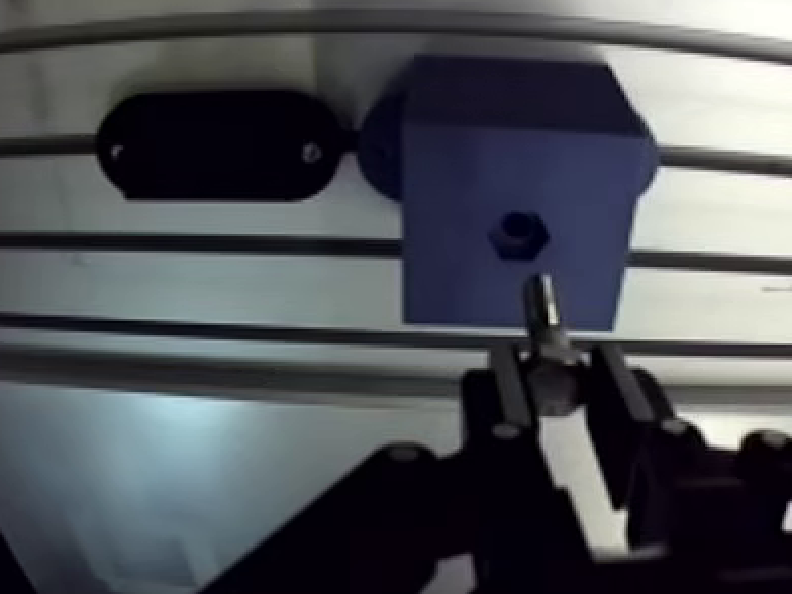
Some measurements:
Prompt: Would the black oval holder at (217, 142) go between two walls 70 mm apart?
Response: Yes.

Prompt: Estimate the camera's range to the black oval holder at (217, 142).
Response: 294 mm.

Prompt: Depth of the blue block at (520, 186) from the viewer?
Response: 237 mm.

